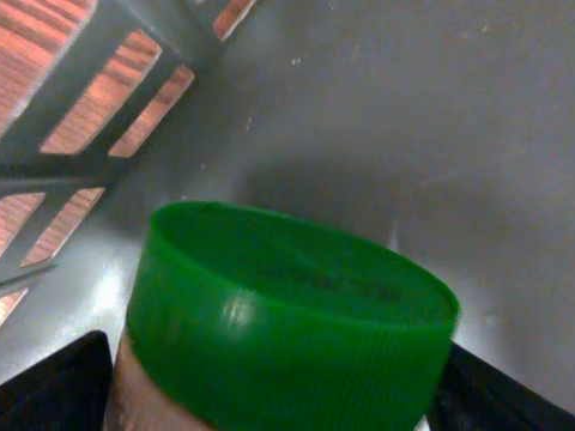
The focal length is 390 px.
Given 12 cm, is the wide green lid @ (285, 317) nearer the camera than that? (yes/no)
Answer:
yes
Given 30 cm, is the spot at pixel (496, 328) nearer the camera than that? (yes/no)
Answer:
yes
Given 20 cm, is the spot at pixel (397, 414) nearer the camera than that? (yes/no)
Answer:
yes
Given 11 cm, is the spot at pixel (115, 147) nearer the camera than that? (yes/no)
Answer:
yes
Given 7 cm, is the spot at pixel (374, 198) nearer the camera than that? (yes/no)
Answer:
no
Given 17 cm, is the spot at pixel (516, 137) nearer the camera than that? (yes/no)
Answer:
yes
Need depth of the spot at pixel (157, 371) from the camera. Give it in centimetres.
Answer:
7.0 cm
